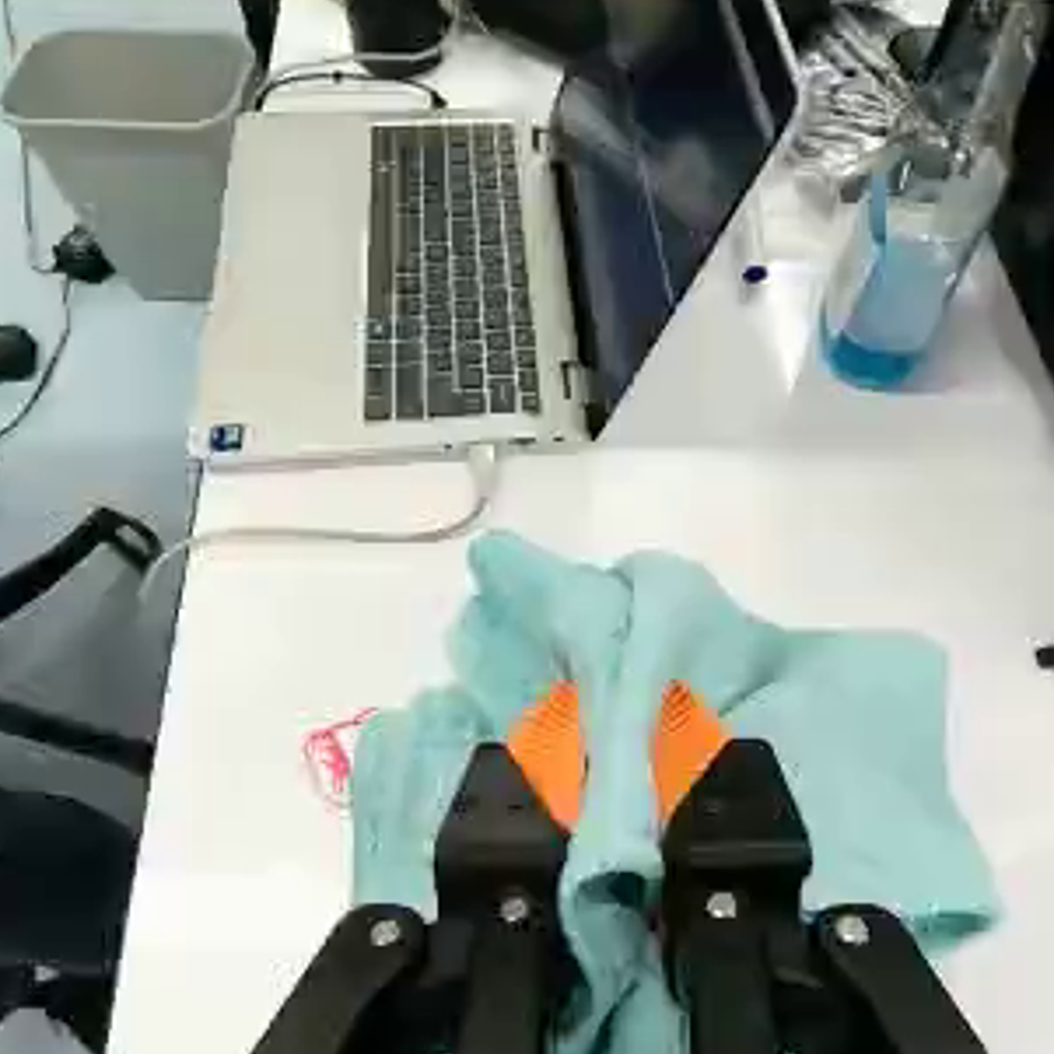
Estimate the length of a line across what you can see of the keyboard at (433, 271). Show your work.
Physical size ≈ 10.0 cm
Edges: (369, 275), (527, 267)
Size in the image = √((527 − 369)² + (275 − 267)²) = 158 px
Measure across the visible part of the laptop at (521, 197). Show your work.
Physical size ≈ 36.3 cm
Edges: (195, 448), (776, 3)
Size in the image = √((776 − 195)² + (448 − 3)²) = 732 px
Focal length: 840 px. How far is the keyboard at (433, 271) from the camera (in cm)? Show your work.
Depth = focal length × physical size / size in the image = 840 × 10.0 / 158 = 53.2 cm
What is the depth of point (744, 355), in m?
0.540
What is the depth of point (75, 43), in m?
1.340
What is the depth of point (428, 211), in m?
0.567
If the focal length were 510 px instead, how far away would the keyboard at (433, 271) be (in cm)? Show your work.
Depth = focal length × physical size / size in the image = 510 × 10.0 / 158 = 32.3 cm
